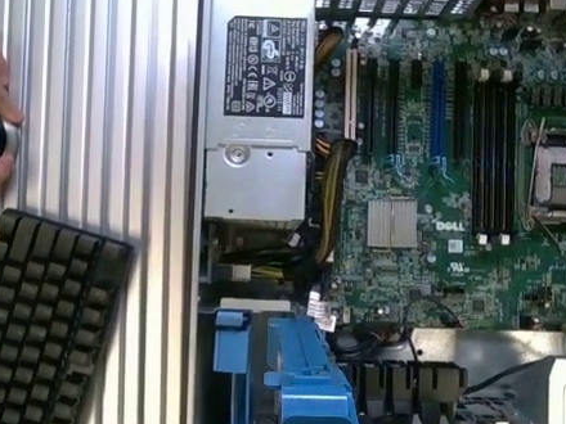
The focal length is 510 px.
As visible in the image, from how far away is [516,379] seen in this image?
43.6 cm

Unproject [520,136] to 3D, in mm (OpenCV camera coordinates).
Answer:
(220, -69, 475)

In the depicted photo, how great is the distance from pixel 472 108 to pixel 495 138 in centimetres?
3.5

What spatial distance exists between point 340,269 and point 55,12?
0.37 m

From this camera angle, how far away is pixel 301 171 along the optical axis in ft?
1.05

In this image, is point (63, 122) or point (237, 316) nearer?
point (237, 316)

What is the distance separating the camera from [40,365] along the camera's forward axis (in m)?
0.43

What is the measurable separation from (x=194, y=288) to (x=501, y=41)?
373 mm

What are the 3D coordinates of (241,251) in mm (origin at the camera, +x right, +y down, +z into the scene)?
(-32, 30, 389)

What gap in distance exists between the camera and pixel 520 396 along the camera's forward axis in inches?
16.53

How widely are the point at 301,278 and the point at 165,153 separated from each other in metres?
0.19

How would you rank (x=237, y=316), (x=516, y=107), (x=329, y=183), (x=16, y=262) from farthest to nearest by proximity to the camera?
(x=516, y=107) → (x=16, y=262) → (x=329, y=183) → (x=237, y=316)

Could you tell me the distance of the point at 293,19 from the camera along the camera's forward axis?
12.92 inches

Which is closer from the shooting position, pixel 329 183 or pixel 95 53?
pixel 329 183

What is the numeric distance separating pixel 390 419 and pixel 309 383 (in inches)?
11.30

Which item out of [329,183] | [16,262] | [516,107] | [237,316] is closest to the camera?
[237,316]

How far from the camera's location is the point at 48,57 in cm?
49.7

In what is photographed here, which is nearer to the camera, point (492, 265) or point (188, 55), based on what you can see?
point (492, 265)

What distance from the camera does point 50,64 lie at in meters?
0.50

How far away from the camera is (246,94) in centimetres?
32.3

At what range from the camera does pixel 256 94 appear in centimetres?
32.4

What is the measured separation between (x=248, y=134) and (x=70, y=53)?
0.28 m

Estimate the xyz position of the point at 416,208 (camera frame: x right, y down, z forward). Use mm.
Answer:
(121, -3, 463)
